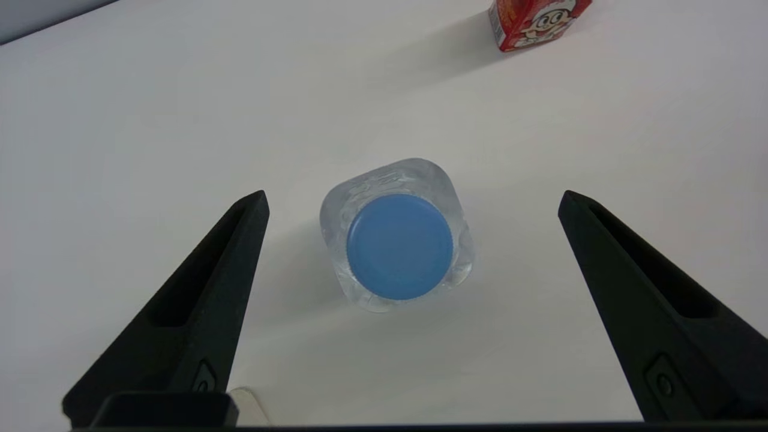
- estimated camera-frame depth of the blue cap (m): 0.114
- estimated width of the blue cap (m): 0.031
